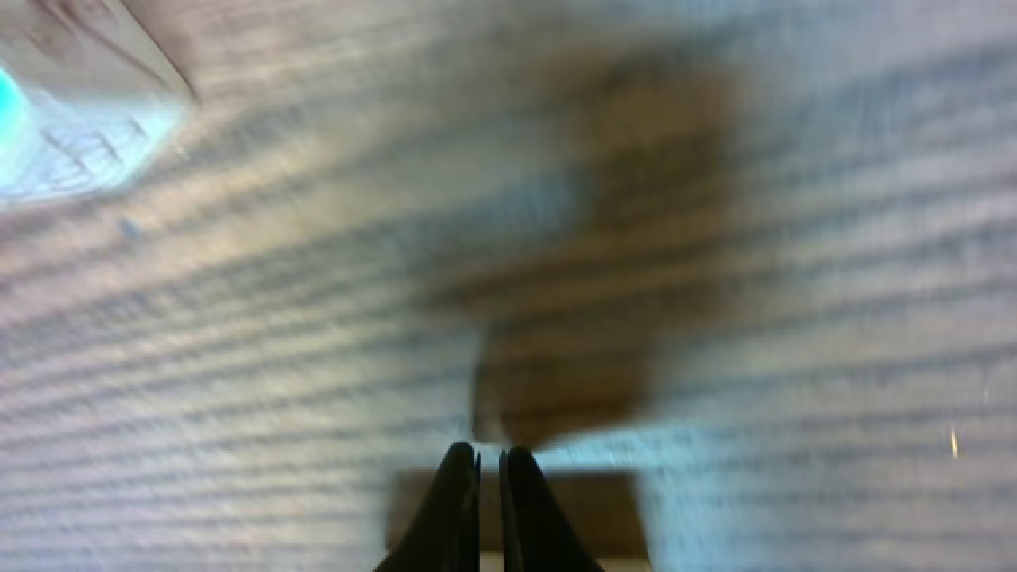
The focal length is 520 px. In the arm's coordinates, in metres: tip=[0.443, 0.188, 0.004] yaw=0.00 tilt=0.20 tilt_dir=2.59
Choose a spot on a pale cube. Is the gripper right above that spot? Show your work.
Pale cube: pixel (72, 96)
Spot straight below the gripper: (510, 444)
Offset right in the picture ≈ -0.060 m
Offset up in the picture ≈ 0.065 m
Picture right, in the arm's axes = (cos(yaw), sin(yaw)) = (cos(0.00), sin(0.00)) = (1.000, 0.000)
Picture up, in the arm's axes = (-sin(yaw), cos(yaw)) = (0.000, 1.000)
Move = offset right × picture right + offset up × picture up = -0.060 × (1.000, 0.000) + 0.065 × (0.000, 1.000) = (-0.060, 0.065) m
Target = tip + move = (0.443, 0.188) + (-0.060, 0.065) = (0.383, 0.253) m
Distance to move = √((-0.060)² + 0.065²) = 0.088 m
Lined up (within 0.02 m)? 0.088 ≥ 0.02, so no
